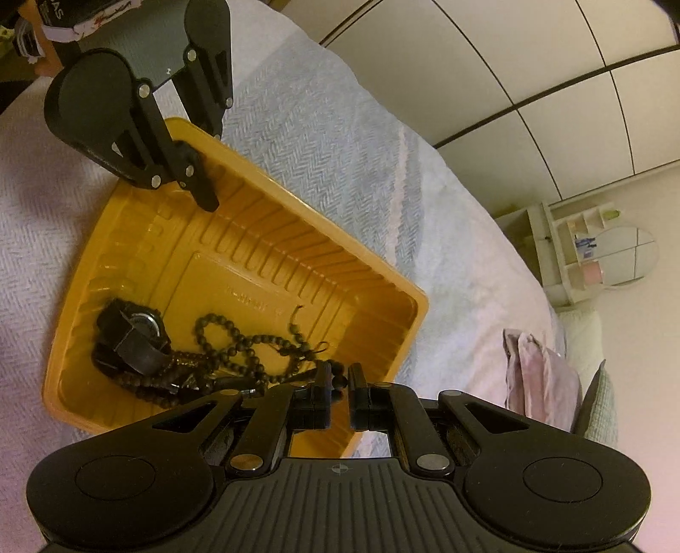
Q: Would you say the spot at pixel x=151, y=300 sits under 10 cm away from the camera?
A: No.
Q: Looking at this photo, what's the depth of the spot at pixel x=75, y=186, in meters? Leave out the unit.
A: 0.169
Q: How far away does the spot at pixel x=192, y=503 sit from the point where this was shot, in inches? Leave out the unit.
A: 1.7
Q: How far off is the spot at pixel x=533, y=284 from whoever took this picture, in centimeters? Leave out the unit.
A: 109.5
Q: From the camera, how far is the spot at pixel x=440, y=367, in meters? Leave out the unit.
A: 0.483
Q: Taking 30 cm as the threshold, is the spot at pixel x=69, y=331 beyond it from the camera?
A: No.
